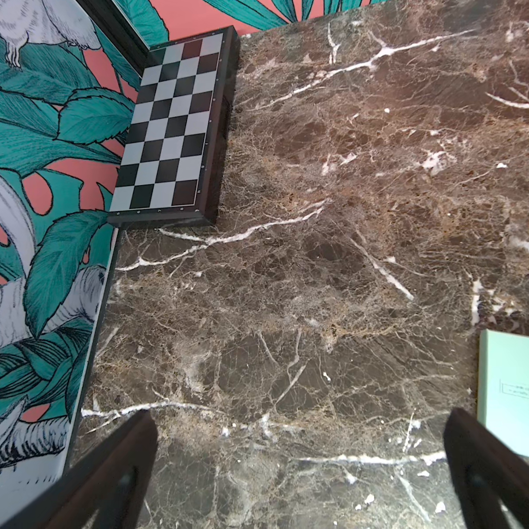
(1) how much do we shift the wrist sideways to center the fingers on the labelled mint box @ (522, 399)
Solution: Right: 6.6 inches.
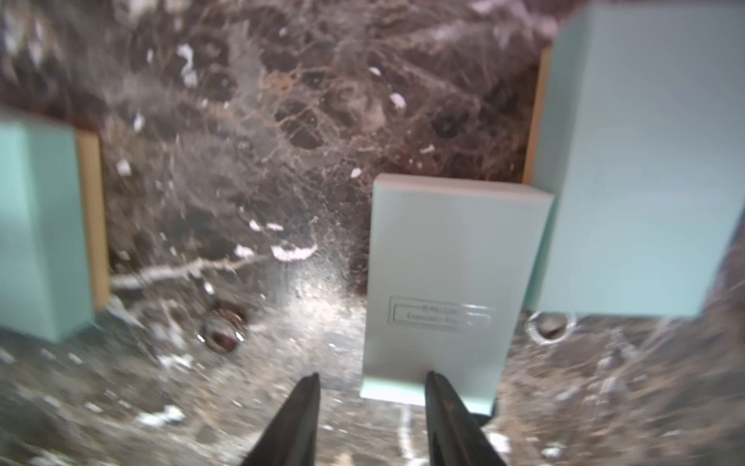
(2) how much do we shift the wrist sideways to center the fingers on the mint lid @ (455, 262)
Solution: Right: 1.0 inches.
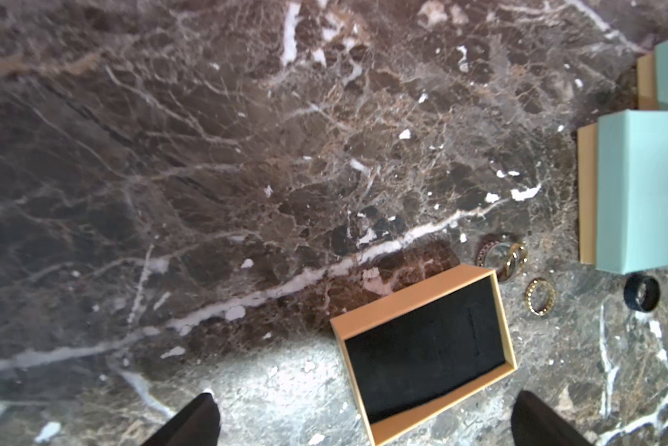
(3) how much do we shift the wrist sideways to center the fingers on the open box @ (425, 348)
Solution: Right: 1.1 inches.
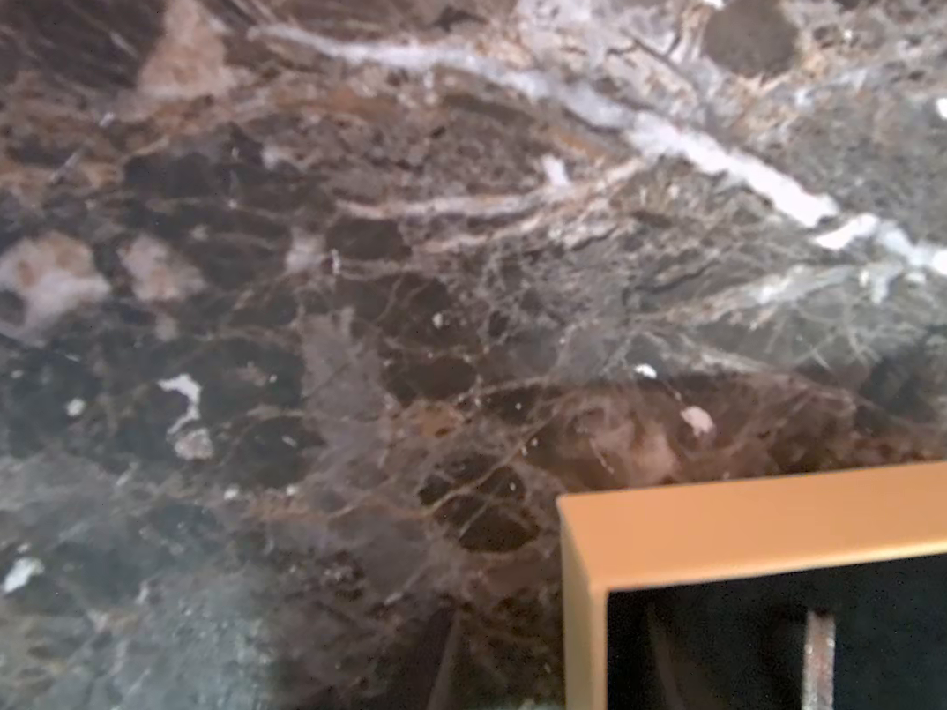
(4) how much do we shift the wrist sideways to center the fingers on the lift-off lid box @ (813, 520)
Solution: Right: 1.6 inches.
